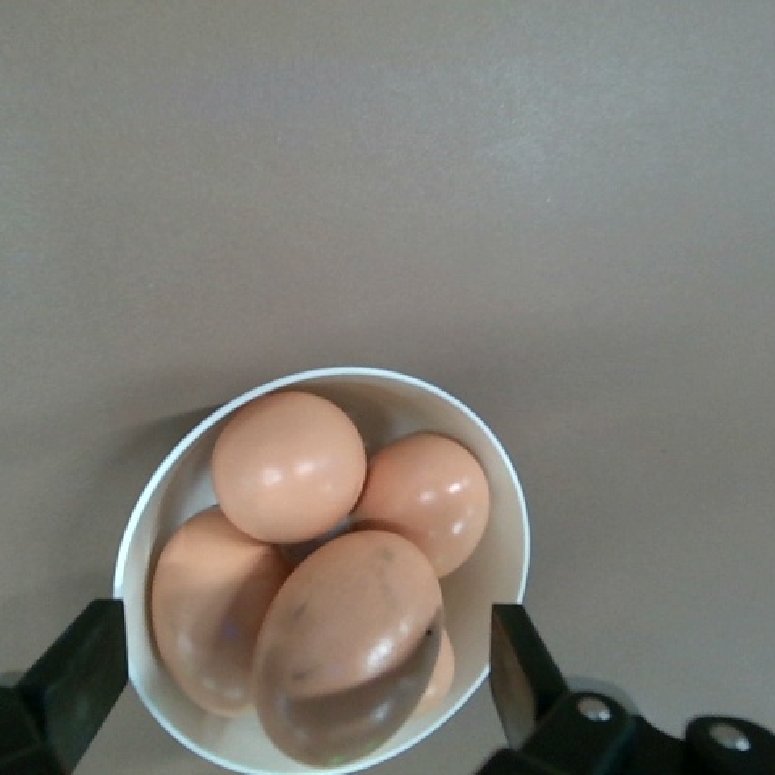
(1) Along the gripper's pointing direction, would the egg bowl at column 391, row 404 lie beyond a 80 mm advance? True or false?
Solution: false
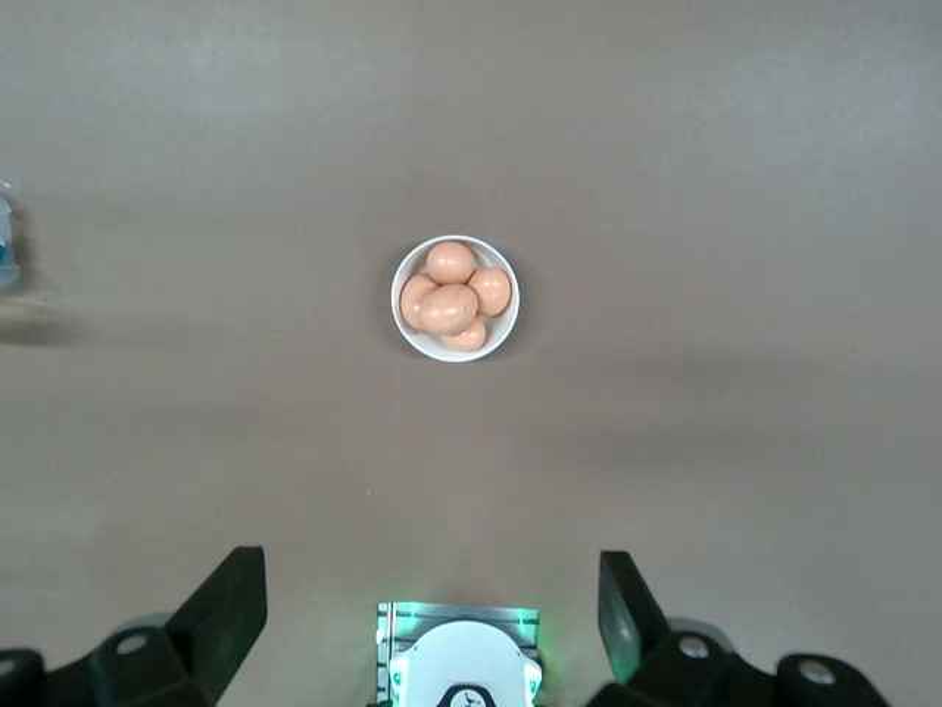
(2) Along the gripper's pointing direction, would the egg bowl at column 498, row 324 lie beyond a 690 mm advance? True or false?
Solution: false
